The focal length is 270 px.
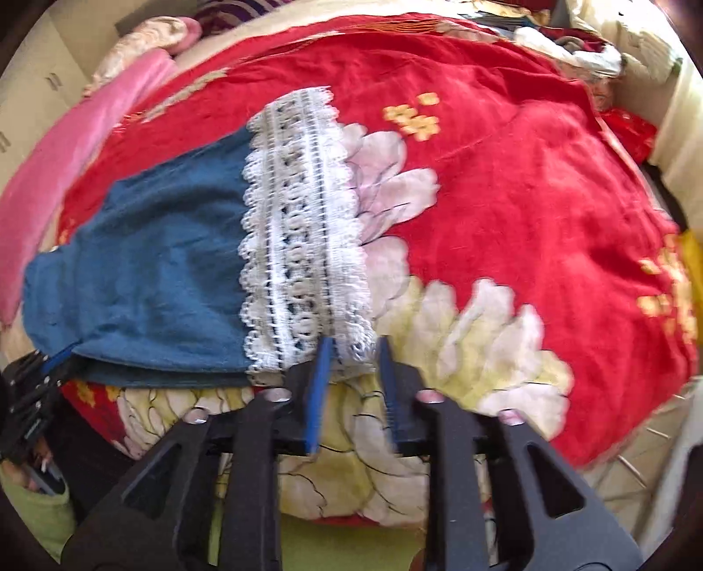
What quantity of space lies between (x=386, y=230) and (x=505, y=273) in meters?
0.07

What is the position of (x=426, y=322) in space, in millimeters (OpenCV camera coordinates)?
(38, 21, 130)

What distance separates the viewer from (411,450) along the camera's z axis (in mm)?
64

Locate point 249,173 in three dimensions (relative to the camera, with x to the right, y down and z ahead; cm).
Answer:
(-7.2, -7.6, 17.3)

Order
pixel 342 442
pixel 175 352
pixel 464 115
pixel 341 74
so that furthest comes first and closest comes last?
pixel 341 74, pixel 464 115, pixel 175 352, pixel 342 442

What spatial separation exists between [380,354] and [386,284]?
46mm

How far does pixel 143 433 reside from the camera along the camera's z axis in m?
0.14

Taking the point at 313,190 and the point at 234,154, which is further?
the point at 234,154

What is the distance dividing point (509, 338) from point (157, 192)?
285mm

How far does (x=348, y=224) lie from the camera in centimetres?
15.0

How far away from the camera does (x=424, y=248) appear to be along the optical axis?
14.5 centimetres

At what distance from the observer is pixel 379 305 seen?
139 mm

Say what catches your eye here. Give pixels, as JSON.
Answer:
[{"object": "lace hem", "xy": [299, 229]}]

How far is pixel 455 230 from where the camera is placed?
0.475ft

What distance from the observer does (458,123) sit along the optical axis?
17.5 cm

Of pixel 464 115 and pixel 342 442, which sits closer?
pixel 342 442

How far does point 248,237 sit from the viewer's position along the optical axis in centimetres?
15.8

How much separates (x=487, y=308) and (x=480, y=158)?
4.07 inches
